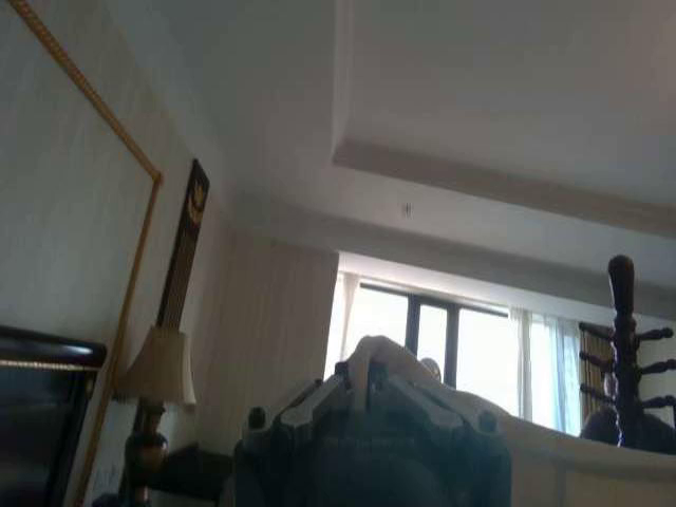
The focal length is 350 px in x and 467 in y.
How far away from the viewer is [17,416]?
1271mm

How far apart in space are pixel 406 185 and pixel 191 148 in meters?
1.688

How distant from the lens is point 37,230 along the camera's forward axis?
130.8cm

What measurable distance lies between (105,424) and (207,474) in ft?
3.191

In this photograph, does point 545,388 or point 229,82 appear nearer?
point 229,82

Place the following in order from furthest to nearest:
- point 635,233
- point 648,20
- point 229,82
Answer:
1. point 635,233
2. point 229,82
3. point 648,20

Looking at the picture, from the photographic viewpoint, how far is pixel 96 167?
157.9cm

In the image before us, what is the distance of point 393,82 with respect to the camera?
7.067 ft

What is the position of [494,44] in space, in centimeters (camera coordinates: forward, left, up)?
(181.3, -80.2, 84.2)

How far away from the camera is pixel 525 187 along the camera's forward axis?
9.113 feet

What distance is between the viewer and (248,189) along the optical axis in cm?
343.2

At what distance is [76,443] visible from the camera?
1557 millimetres

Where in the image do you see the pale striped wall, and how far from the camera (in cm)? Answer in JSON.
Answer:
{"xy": [74, 264], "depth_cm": 151.5}

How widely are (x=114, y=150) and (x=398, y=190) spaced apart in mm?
2057

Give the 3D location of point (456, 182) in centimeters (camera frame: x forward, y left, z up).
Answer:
(276.0, -91.1, 45.0)

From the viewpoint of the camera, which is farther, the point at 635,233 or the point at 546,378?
the point at 546,378

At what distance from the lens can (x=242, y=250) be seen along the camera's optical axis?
369.2 cm

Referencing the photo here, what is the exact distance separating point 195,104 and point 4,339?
5.120 feet
